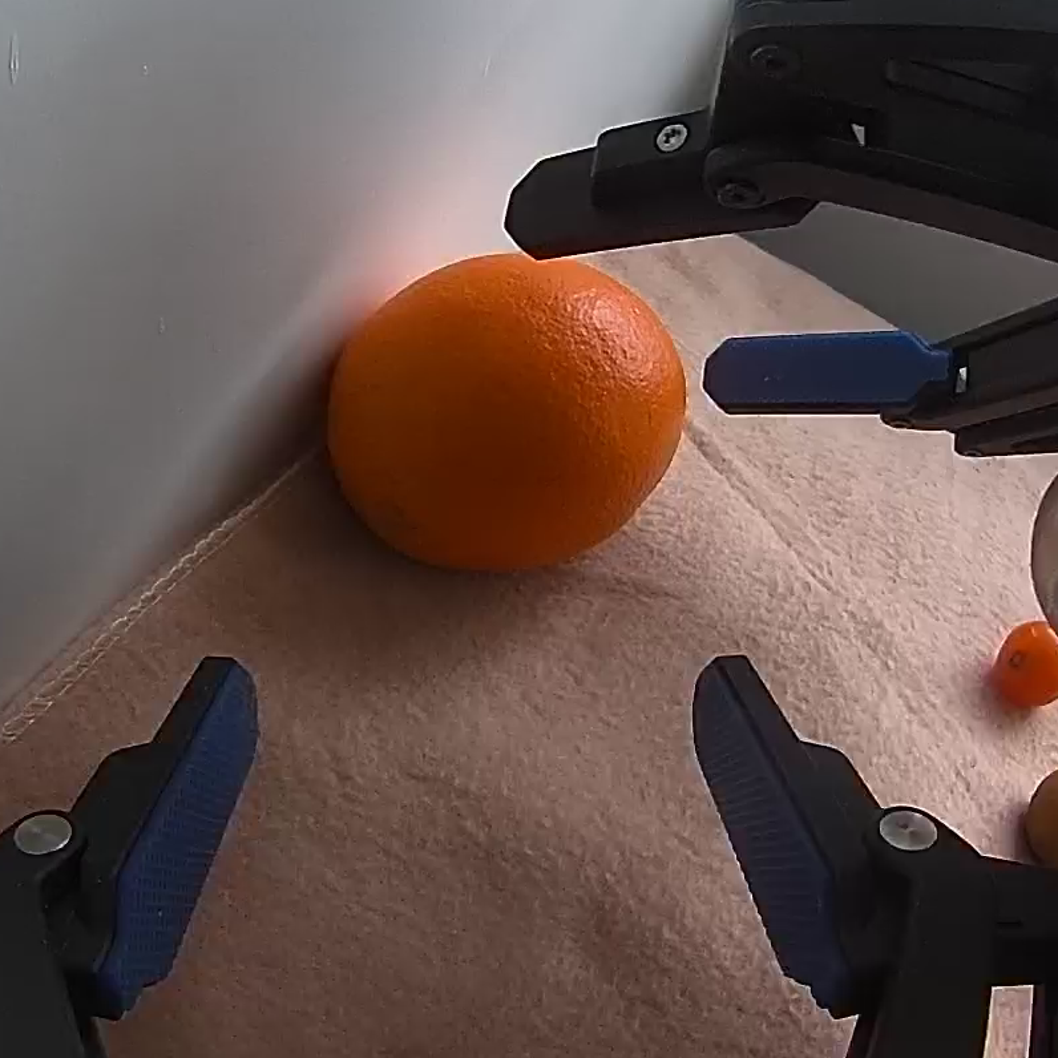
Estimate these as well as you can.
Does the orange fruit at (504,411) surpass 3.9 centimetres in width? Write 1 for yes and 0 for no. 1
